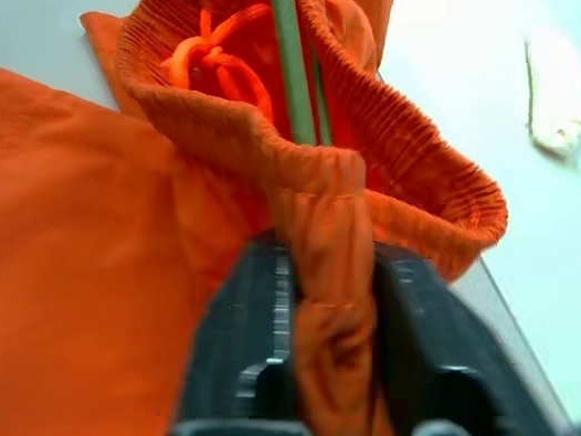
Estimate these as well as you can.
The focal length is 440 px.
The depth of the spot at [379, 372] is 7 cm.
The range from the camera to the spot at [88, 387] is 17 cm.
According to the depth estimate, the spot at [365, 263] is 7 cm from the camera.
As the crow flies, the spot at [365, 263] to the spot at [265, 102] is 7 cm.
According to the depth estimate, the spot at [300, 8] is 11 cm from the camera.
